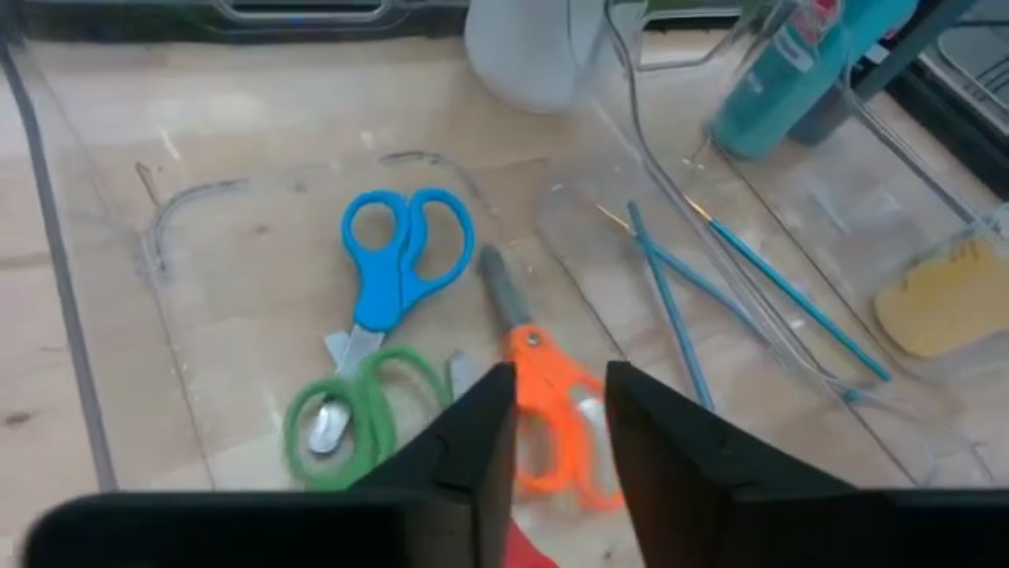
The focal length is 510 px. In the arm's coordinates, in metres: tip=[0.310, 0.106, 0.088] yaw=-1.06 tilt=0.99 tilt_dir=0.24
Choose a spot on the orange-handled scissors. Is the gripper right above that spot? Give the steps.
Orange-handled scissors: pixel (552, 377)
Spot straight below the gripper: (438, 480)
Error right in the picture ≈ 0.043 m
Error up in the picture ≈ 0.042 m
Picture right, in the arm's axes = (cos(yaw), sin(yaw)) = (cos(-1.06), sin(-1.06)) = (0.489, -0.872)
Picture up, in the arm's axes = (-sin(yaw), cos(yaw)) = (0.872, 0.489)
Move = error right · picture right + error up · picture up = 0.043 · (0.489, -0.872) + 0.042 · (0.872, 0.489) = (0.058, -0.017) m
Goal = tip + move = (0.310, 0.106) + (0.058, -0.017) = (0.368, 0.089) m
Length of the move = √(0.058² + (-0.017)²) = 0.060 m
Lined up (within 0.02 m)? 0.060 ≥ 0.02, so no
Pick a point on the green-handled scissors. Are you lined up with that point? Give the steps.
Green-handled scissors: pixel (358, 393)
Spot straight below the gripper: (438, 480)
Error right in the picture ≈ -0.034 m
Error up in the picture ≈ 0.026 m
Picture right, in the arm's axes = (cos(yaw), sin(yaw)) = (cos(-1.06), sin(-1.06)) = (0.489, -0.872)
Picture up, in the arm's axes = (-sin(yaw), cos(yaw)) = (0.872, 0.489)
Move = error right · picture right + error up · picture up = -0.034 · (0.489, -0.872) + 0.026 · (0.872, 0.489) = (0.006, 0.042) m
Goal = tip + move = (0.310, 0.106) + (0.006, 0.042) = (0.316, 0.148) m
Length of the move = √(0.006² + 0.042²) = 0.042 m
Lined up (within 0.02 m)? 0.042 ≥ 0.02, so no
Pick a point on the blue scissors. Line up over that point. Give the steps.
Blue scissors: pixel (394, 289)
Spot straight below the gripper: (438, 480)
Error right in the picture ≈ -0.027 m
Error up in the picture ≈ 0.069 m
Picture right, in the arm's axes = (cos(yaw), sin(yaw)) = (cos(-1.06), sin(-1.06)) = (0.489, -0.872)
Picture up, in the arm's axes = (-sin(yaw), cos(yaw)) = (0.872, 0.489)
Move = error right · picture right + error up · picture up = -0.027 · (0.489, -0.872) + 0.069 · (0.872, 0.489) = (0.047, 0.057) m
Goal = tip + move = (0.310, 0.106) + (0.047, 0.057) = (0.357, 0.163) m
Length of the move = √(0.047² + 0.057²) = 0.074 m
Lined up to begin with (within 0.02 m)? 0.074 ≥ 0.02, so no
